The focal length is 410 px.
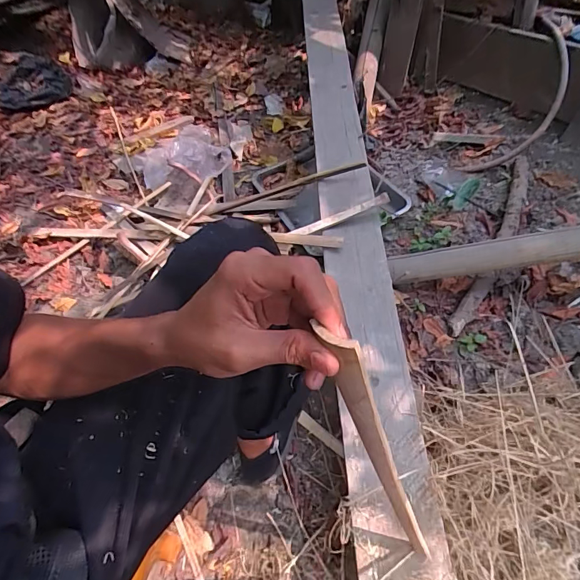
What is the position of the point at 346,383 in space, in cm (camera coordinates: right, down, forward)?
(3.2, 5.3, 23.7)

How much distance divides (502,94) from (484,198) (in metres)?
0.527

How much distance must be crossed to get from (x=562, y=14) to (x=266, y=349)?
58.05 inches

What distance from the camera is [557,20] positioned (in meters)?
1.197

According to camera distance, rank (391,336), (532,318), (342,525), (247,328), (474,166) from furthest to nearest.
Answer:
(474,166) > (532,318) > (391,336) > (342,525) > (247,328)

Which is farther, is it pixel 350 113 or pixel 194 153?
pixel 194 153

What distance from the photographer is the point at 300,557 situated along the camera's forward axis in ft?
2.020

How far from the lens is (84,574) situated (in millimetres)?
314

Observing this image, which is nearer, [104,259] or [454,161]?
[104,259]

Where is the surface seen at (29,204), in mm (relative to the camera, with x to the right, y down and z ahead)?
(-777, -256, 1195)

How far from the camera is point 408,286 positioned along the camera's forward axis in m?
0.953

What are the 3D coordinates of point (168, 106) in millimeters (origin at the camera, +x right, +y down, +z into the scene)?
(-497, -752, 1659)

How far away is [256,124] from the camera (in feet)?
4.955

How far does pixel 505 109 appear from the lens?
129.3 cm

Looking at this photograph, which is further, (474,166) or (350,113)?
(474,166)

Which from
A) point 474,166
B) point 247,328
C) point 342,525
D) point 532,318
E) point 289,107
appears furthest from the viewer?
point 289,107

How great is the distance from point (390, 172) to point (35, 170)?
1.136 metres

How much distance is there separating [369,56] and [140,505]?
142.9 centimetres

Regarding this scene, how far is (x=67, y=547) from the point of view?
321mm

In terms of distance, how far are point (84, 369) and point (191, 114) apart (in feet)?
4.982

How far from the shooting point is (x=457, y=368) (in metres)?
0.832

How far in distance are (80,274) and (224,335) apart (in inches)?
37.48

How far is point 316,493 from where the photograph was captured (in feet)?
2.228
